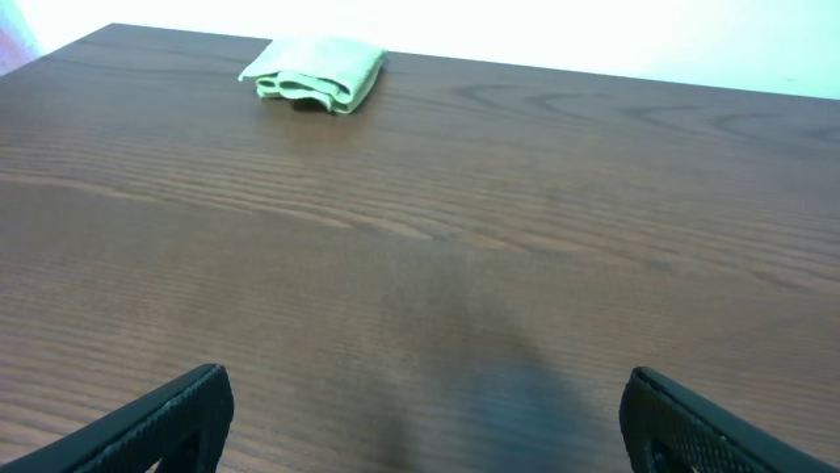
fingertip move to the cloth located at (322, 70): left by 105 mm, then up by 34 mm, then forward by 397 mm
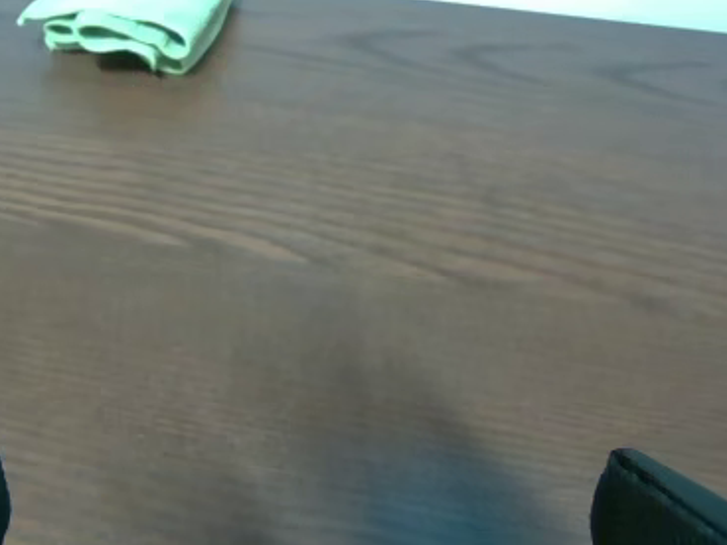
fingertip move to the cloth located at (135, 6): left by 110 mm, then up by 32 mm, then forward by 397 mm
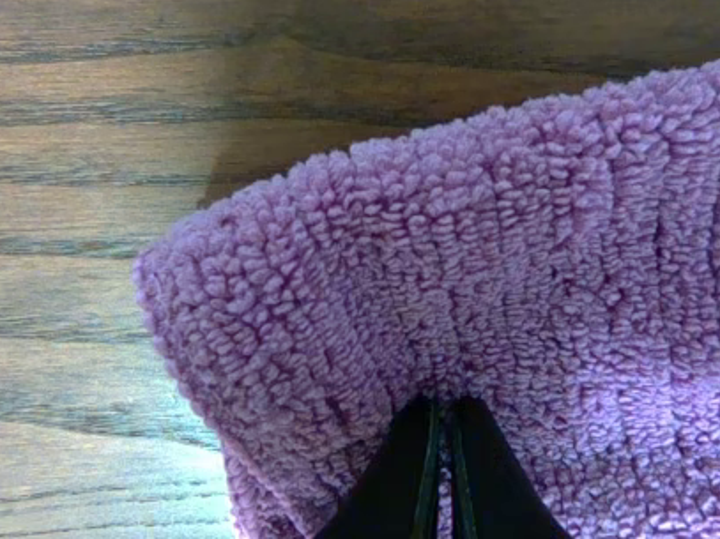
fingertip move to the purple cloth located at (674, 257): right by 35 mm, then up by 30 mm, then forward by 3 mm
